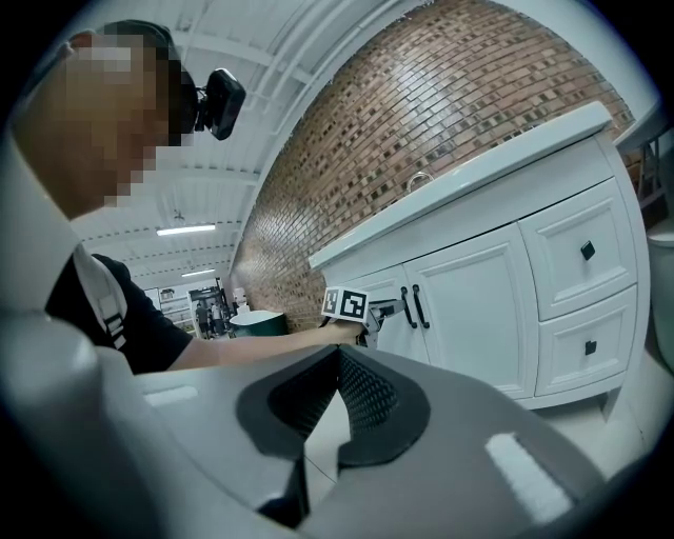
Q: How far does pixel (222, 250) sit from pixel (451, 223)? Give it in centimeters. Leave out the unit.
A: 518.4
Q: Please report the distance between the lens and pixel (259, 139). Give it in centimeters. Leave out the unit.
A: 166.5
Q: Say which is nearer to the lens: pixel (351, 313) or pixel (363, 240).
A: pixel (351, 313)
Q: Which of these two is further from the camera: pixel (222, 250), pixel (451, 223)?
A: pixel (222, 250)
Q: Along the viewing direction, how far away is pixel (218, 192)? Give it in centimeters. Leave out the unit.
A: 226.6
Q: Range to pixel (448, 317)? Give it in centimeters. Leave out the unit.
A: 34.6
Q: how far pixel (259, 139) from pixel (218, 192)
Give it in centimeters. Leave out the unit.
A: 127.9
